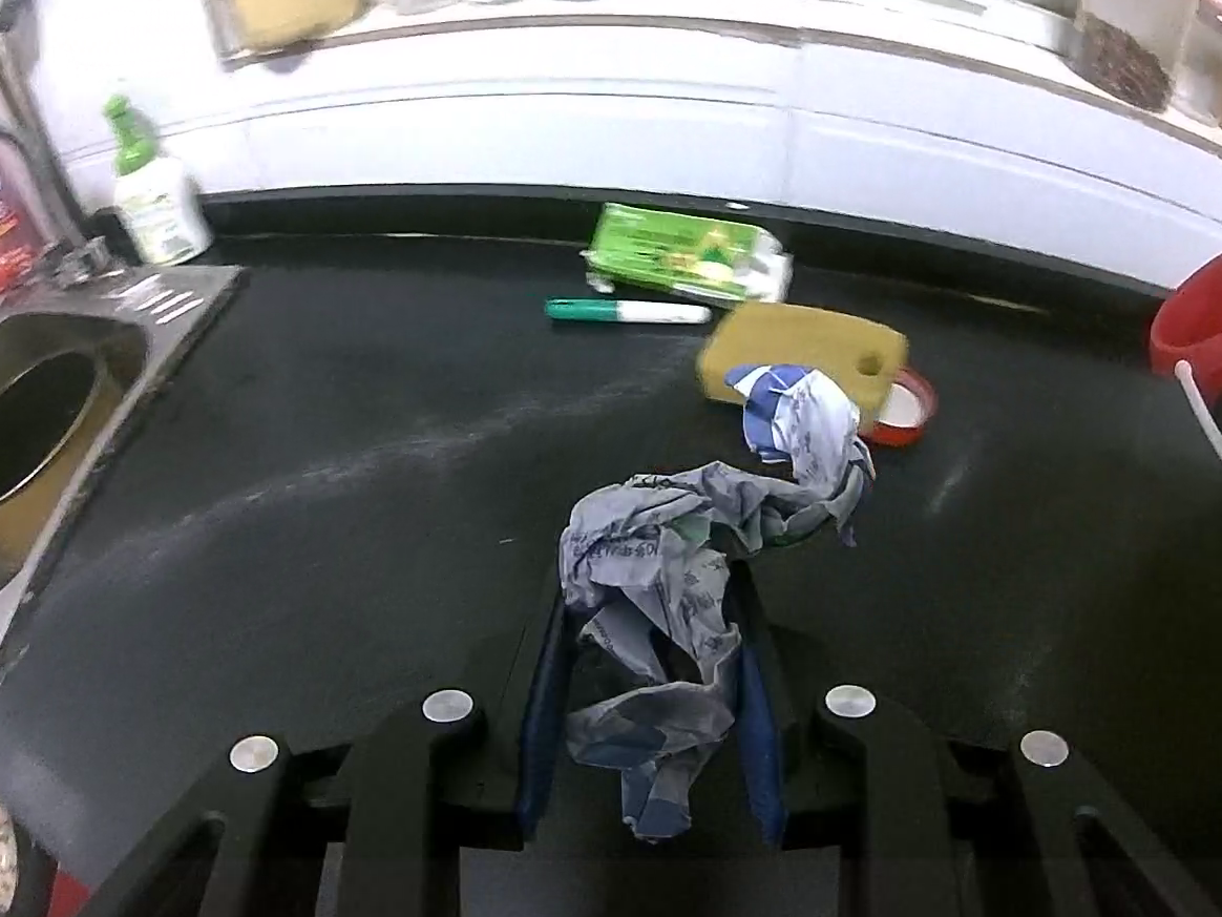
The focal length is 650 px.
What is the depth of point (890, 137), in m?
0.37
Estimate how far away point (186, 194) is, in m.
0.46
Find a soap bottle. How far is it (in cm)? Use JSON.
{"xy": [157, 191], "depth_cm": 43.3}
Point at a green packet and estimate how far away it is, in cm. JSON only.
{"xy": [694, 252], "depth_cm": 40.6}
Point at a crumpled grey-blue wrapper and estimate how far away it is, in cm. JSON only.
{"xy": [694, 540], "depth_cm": 10.5}
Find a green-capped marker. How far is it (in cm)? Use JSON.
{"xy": [627, 313], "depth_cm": 39.9}
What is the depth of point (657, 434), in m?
0.35
